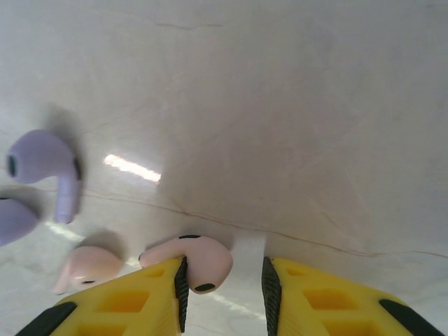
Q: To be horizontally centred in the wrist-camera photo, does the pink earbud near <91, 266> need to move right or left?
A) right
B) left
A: A)
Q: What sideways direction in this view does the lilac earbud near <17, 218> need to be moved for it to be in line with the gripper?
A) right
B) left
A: A)
